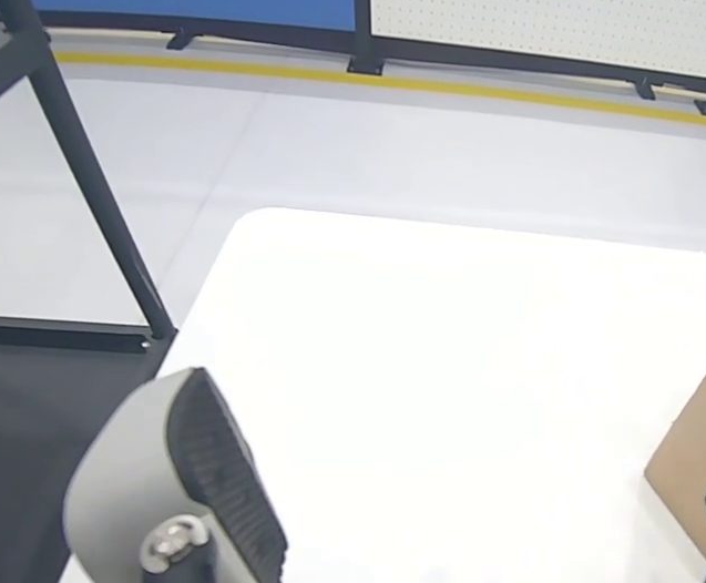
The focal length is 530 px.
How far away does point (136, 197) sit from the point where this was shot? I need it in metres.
About 1.654 metres.
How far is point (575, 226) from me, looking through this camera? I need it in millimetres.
Depth: 1508 millimetres.
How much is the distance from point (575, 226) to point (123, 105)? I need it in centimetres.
Straight line: 155.4 centimetres.
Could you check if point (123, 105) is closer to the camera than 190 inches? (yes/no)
Yes
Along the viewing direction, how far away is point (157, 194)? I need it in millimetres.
The depth is 1661 millimetres.
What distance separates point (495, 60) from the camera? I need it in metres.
2.231 metres from the camera.
